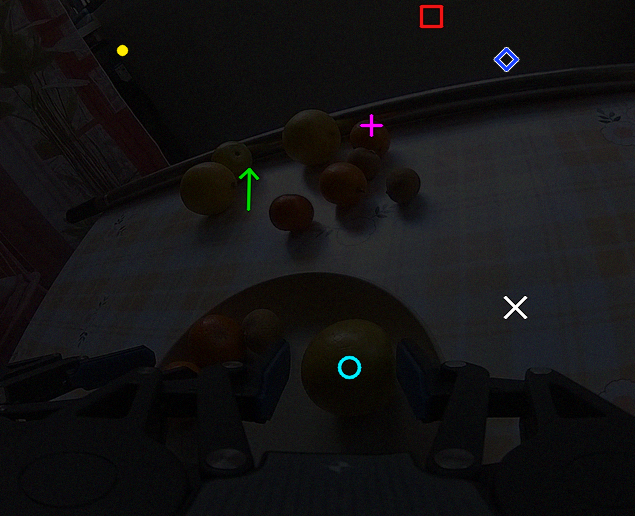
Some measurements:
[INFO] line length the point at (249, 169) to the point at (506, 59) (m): 1.15
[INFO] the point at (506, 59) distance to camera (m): 1.10
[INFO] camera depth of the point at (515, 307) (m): 0.19
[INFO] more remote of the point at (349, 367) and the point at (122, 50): point at (122, 50)
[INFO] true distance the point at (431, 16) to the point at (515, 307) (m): 1.23
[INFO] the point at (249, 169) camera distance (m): 0.43
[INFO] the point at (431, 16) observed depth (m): 1.07
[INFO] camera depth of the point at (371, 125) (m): 0.33
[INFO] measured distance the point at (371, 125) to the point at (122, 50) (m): 1.63
